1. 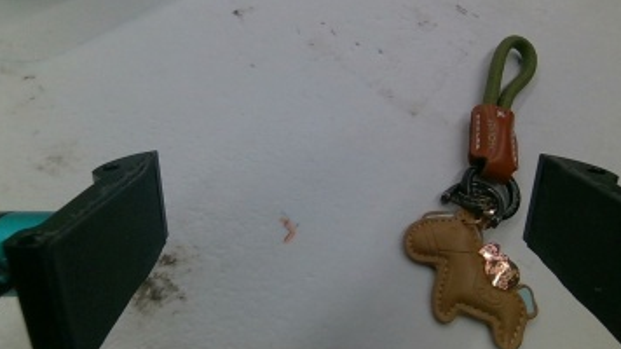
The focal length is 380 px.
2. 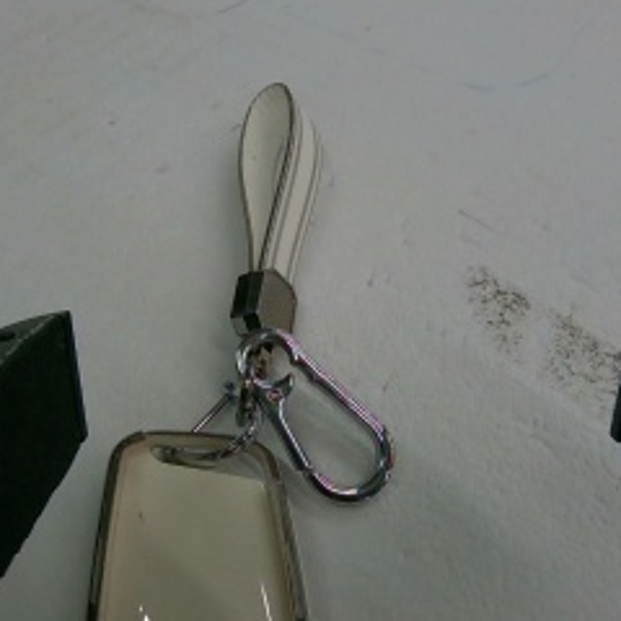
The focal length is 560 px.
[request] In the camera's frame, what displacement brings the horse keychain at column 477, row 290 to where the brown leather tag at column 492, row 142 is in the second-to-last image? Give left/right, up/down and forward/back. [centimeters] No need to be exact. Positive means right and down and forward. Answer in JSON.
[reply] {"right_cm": 2, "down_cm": -6, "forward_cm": 3}
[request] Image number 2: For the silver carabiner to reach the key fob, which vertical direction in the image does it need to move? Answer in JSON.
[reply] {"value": "down"}
